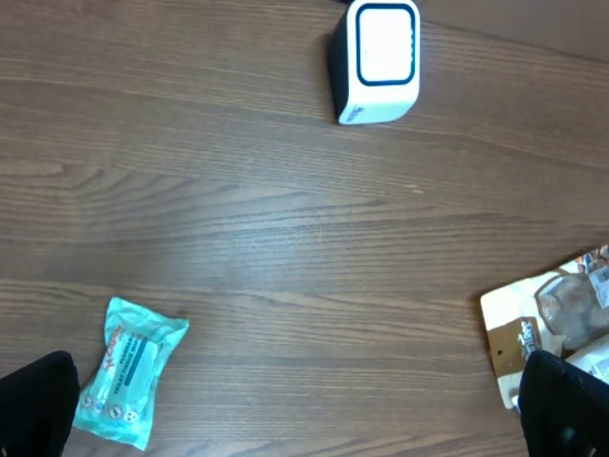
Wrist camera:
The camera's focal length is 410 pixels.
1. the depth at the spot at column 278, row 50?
504 mm
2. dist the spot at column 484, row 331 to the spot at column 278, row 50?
442 mm
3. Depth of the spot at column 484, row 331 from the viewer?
539 mm
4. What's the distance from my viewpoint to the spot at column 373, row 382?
492 mm
